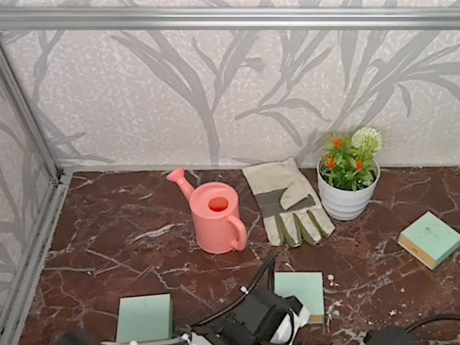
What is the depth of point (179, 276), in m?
1.05
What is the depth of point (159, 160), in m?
1.26
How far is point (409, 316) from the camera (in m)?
0.99
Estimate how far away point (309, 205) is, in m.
1.15
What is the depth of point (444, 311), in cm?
99.9
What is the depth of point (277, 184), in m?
1.21
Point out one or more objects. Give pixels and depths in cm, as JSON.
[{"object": "potted plant white pot", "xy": [348, 170], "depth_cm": 102.4}, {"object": "pink watering can", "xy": [219, 228], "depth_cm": 102.3}, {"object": "grey work gloves", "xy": [293, 216], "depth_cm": 113.0}]
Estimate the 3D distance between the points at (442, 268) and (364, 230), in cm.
17.8
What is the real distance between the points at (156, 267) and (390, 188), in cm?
55.6
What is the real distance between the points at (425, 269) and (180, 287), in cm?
49.4
